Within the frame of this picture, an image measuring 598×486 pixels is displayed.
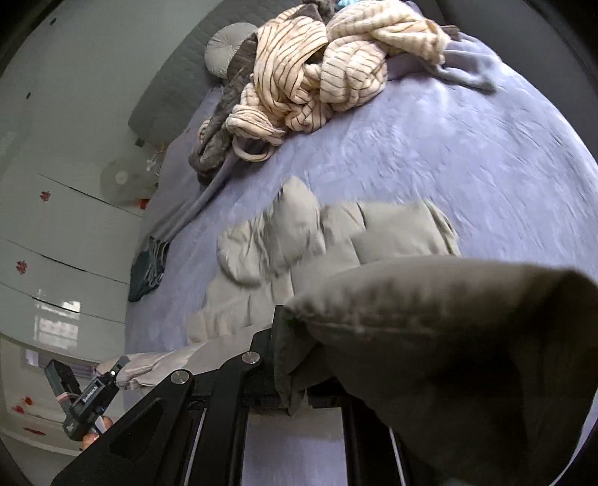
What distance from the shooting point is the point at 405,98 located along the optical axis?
0.307 metres

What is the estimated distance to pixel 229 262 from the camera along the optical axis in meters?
0.394

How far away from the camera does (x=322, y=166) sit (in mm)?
400

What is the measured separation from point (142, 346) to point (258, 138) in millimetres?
893

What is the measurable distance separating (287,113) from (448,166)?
368mm

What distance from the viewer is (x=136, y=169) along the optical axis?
66.37 inches

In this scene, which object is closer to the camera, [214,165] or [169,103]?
[214,165]

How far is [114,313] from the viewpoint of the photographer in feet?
5.110

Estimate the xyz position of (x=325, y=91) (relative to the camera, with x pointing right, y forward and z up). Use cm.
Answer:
(6.3, 36.0, 30.9)

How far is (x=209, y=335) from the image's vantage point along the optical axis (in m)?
0.423

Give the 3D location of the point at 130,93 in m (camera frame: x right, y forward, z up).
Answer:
(-1.205, 1.060, 1.170)

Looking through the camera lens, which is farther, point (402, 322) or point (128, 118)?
point (128, 118)

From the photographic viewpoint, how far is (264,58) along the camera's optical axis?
1.156 ft

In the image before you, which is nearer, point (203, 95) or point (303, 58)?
point (303, 58)

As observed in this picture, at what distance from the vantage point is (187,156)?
1.034m

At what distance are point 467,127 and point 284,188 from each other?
0.295 metres

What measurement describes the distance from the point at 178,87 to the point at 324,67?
53.77 inches

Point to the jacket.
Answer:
[448,336]
